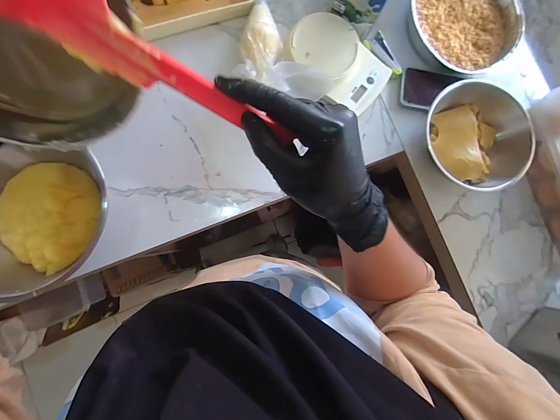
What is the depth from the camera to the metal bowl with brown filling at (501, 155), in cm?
48.9
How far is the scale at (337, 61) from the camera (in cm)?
49.8
